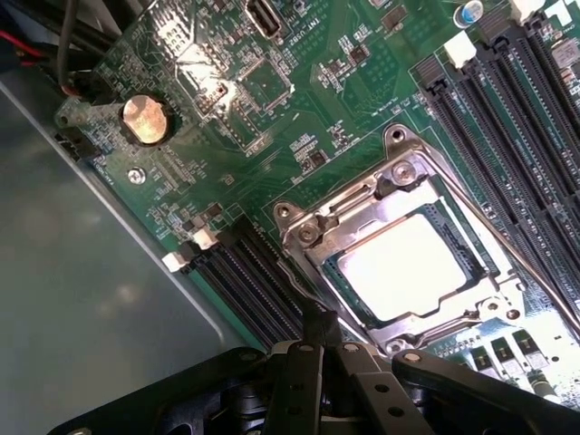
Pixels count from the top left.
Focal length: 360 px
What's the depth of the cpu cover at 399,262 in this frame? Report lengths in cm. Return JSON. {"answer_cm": 15}
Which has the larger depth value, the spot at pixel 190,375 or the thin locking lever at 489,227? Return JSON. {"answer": "thin locking lever at 489,227"}
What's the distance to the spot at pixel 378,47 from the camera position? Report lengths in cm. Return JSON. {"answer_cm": 13}
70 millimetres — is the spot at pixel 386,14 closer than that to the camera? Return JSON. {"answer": false}
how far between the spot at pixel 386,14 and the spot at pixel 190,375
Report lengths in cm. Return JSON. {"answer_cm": 13}
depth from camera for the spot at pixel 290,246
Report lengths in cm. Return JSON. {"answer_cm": 16}
